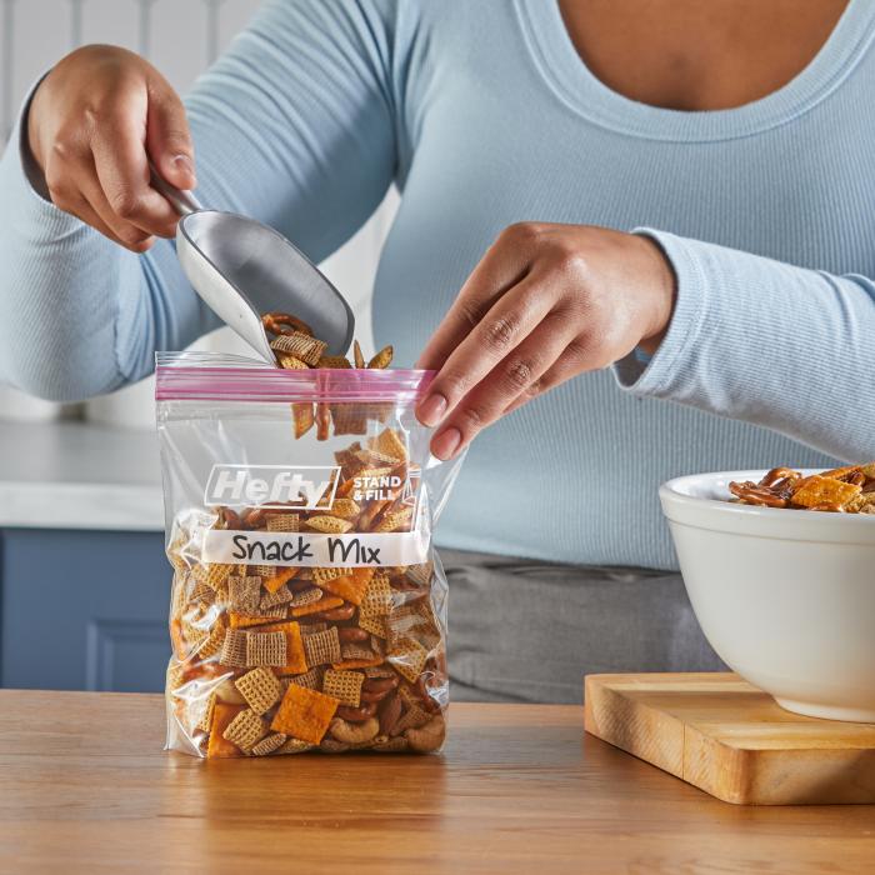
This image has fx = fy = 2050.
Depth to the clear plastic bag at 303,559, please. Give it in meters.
1.039 m

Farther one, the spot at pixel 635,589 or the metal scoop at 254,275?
The spot at pixel 635,589

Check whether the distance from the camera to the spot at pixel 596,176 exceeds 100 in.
No

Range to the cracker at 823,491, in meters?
1.047 m

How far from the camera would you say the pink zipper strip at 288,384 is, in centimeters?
105.4 cm

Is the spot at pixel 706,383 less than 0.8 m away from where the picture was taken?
No

